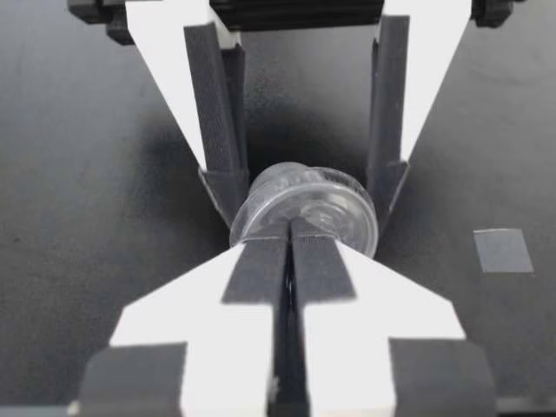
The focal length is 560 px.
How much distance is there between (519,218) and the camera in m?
0.201

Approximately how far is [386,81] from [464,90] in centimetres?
10.6

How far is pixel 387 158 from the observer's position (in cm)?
15.4

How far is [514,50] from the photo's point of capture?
25.4 centimetres

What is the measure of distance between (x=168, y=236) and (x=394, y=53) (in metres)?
0.098

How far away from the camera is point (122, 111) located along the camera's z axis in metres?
0.221

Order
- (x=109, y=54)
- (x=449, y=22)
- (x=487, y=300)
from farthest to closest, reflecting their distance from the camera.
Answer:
(x=109, y=54) > (x=487, y=300) > (x=449, y=22)

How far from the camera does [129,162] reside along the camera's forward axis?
0.680ft

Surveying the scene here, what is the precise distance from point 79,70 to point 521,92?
0.619 feet

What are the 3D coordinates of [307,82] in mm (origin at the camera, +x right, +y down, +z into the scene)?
(5, -52, 236)

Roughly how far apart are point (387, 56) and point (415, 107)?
0.051 ft

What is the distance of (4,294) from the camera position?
17.5cm

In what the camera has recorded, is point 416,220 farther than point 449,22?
Yes

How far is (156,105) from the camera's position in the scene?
0.735ft

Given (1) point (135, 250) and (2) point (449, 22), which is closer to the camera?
(2) point (449, 22)

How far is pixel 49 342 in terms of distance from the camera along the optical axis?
0.549ft

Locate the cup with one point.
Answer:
[307, 203]

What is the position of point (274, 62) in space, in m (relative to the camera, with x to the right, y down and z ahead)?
(-0.009, -0.063, 0.242)
